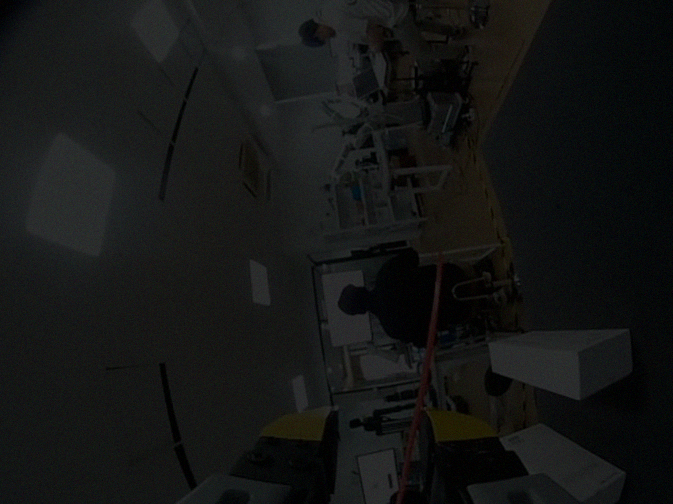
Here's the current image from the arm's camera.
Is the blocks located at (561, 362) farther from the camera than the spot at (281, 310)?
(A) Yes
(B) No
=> (B)
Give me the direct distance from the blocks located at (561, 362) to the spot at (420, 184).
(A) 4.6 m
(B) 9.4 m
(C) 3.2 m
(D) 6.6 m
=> (A)
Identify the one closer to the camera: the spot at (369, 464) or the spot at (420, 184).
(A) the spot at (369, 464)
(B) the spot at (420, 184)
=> (A)
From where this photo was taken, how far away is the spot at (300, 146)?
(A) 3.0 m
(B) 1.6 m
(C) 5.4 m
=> (C)
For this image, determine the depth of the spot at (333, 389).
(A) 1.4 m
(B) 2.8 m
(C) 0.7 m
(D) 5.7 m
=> (D)
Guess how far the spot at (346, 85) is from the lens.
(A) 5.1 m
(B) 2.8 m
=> (A)
